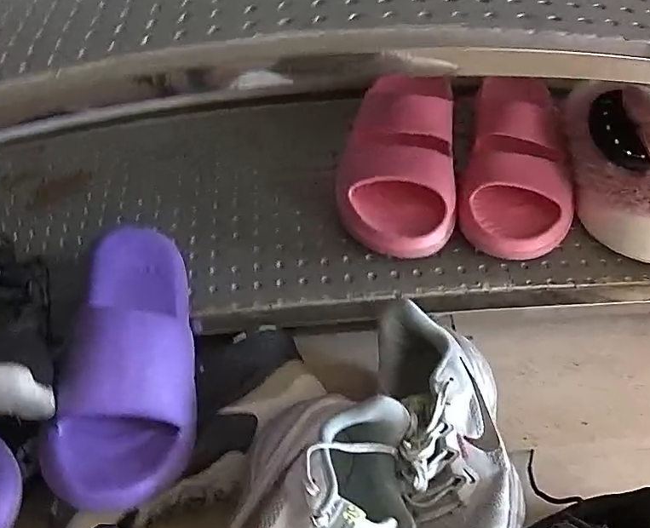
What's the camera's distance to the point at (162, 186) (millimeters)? 630 mm.
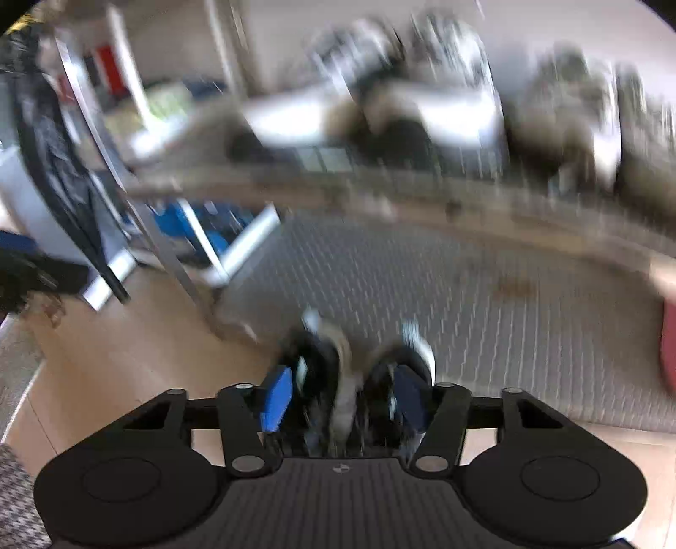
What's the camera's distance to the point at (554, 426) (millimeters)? 63 mm.
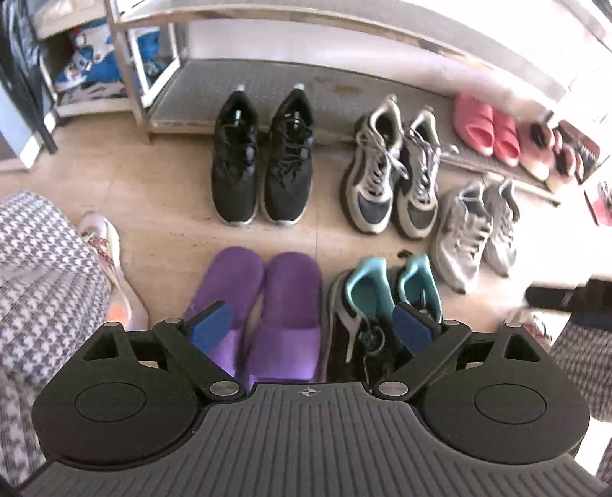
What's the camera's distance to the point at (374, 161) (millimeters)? 479 mm.
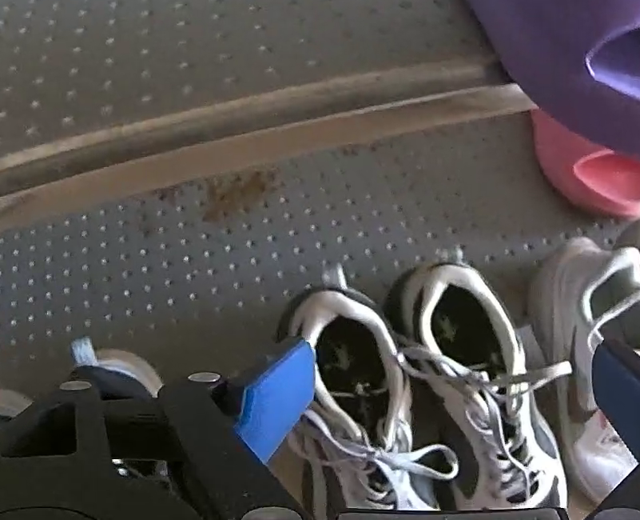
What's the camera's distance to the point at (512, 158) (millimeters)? 588 mm.
